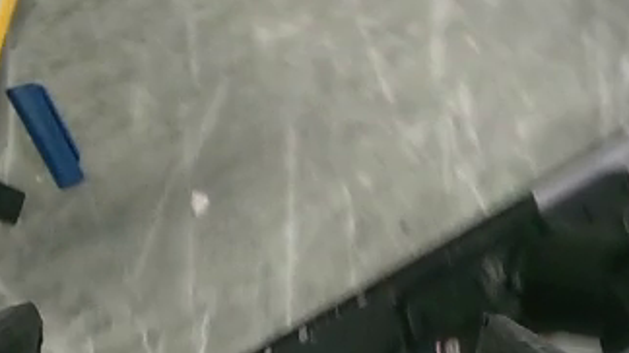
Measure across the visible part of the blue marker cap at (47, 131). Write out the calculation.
Actual size ≈ 4.1 cm
Opposite edges: (23, 86), (76, 183)
Apparent size = √((76 − 23)² + (183 − 86)²) = 111 px
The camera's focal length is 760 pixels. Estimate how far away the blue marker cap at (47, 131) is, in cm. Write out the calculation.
Distance from the camera = focal length × actual size / apparent size = 760 × 4.1 / 111 = 28.1 cm
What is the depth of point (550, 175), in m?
0.452
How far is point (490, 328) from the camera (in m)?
0.143
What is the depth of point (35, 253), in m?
0.293
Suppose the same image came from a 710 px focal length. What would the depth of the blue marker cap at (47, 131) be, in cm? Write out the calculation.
Distance from the camera = focal length × actual size / apparent size = 710 × 4.1 / 111 = 26.2 cm
